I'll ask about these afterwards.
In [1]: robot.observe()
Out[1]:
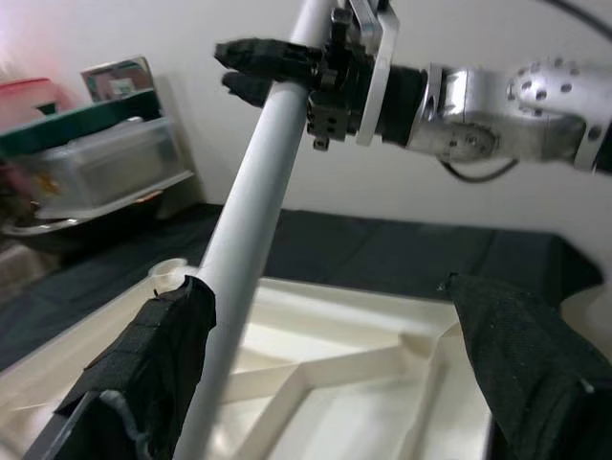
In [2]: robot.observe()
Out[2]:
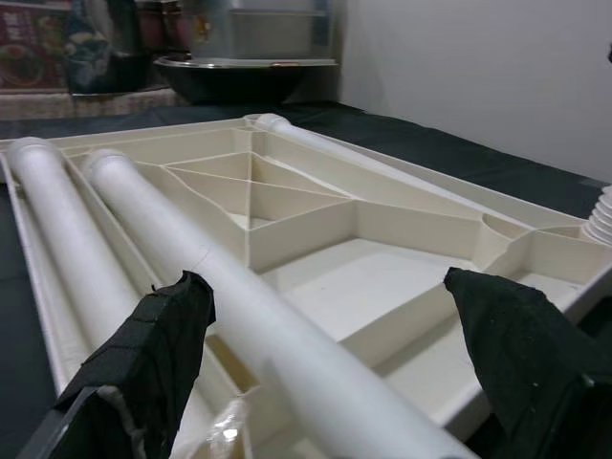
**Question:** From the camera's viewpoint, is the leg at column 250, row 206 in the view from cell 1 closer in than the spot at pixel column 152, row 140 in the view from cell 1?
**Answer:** yes

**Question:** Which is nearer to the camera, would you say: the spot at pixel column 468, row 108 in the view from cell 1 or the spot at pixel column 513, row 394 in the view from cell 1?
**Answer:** the spot at pixel column 513, row 394 in the view from cell 1

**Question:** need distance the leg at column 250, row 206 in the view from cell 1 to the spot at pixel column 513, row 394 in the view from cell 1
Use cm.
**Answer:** approx. 17.0 cm

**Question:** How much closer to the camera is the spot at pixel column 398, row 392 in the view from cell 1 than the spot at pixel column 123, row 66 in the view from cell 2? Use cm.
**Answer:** 64.4 cm

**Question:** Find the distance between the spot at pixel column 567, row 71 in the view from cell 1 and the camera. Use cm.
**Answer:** approx. 24.0 cm

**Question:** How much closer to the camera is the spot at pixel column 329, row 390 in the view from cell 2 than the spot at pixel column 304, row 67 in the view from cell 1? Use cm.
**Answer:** 13.0 cm

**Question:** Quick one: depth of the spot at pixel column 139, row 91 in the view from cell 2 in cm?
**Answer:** approx. 104.8 cm

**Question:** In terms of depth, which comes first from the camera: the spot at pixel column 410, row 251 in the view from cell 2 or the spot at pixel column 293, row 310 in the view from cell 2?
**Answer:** the spot at pixel column 293, row 310 in the view from cell 2

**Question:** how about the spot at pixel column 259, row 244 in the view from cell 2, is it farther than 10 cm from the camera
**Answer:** yes

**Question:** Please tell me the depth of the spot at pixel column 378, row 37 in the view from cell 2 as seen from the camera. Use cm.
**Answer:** approx. 82.8 cm

